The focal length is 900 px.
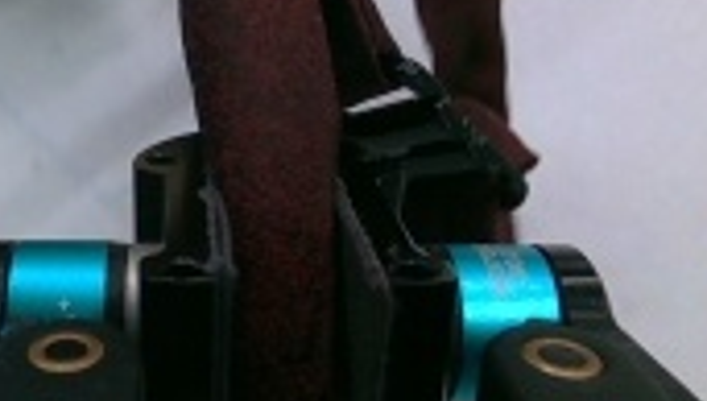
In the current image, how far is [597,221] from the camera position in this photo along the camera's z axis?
0.21 metres

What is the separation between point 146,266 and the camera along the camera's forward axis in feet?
0.26

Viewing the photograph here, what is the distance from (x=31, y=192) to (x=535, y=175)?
11.4cm

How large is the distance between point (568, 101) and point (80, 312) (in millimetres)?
166

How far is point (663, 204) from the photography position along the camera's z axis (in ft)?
0.70

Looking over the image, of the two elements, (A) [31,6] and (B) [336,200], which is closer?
(B) [336,200]

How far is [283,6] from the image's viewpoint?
0.267 ft

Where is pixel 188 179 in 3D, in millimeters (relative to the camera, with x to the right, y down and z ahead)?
(-16, -2, 86)

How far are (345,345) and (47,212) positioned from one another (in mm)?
129

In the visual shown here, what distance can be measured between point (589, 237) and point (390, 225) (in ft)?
0.42

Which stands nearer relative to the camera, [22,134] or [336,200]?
[336,200]

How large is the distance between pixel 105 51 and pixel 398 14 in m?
0.07

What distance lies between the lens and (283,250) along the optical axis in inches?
3.33

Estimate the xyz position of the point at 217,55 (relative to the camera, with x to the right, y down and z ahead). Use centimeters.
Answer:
(-1.3, -1.3, 8.1)

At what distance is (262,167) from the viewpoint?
82mm

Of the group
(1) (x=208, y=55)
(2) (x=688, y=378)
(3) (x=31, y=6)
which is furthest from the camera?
(3) (x=31, y=6)

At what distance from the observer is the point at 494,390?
7.3cm

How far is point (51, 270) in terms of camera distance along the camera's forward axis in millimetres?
80

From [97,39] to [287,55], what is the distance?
0.15 meters

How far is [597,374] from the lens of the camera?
0.239ft

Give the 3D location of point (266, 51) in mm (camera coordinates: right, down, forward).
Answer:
(-8, -13, 81)

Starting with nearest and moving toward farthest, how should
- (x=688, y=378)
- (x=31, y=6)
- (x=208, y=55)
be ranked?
(x=208, y=55), (x=688, y=378), (x=31, y=6)

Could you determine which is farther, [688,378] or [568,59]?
[568,59]
